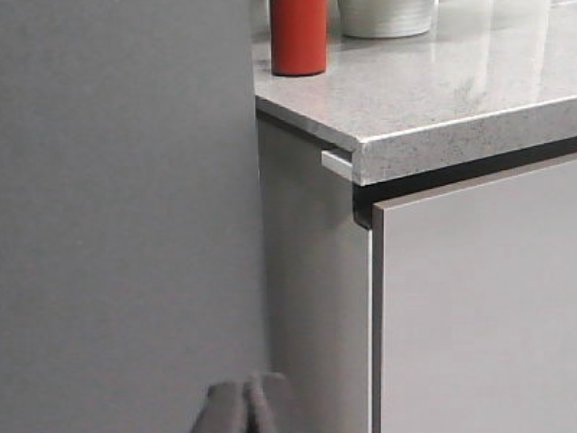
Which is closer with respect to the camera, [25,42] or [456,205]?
[25,42]

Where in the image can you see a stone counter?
(504, 74)

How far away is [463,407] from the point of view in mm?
892

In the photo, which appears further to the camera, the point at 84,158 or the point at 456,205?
the point at 456,205

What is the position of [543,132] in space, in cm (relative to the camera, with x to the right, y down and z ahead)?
(26.4, -8.8, 76.7)

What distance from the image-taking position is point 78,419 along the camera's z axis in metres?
0.603

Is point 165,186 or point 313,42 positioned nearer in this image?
point 165,186

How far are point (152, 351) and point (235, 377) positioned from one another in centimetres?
10.1

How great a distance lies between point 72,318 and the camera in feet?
1.906

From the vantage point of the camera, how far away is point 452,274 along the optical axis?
80.7 centimetres

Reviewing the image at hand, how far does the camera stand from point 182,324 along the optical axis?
2.120 ft

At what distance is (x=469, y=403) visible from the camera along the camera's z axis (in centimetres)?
89.5

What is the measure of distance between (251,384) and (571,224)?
2.780 ft

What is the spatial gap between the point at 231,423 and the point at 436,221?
69.3 cm

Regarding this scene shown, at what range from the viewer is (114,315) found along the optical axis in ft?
1.980

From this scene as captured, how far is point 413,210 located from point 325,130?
0.125 m

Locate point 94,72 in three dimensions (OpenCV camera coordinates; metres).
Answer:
(-0.148, -0.110, 0.537)

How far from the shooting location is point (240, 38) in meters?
0.598
